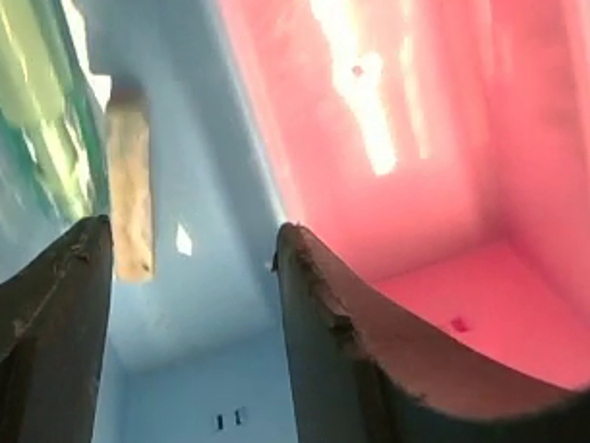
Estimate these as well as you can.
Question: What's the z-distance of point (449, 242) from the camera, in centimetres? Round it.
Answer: Looks like 26 cm.

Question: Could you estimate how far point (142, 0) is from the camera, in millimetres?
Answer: Estimated at 209 mm.

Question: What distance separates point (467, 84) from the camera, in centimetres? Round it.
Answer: It's roughly 24 cm from the lens.

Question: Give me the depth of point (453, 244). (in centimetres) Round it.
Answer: It's 26 cm away.

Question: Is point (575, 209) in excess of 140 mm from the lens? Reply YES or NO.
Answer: YES

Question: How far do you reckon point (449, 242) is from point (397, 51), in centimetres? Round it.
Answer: Around 7 cm.

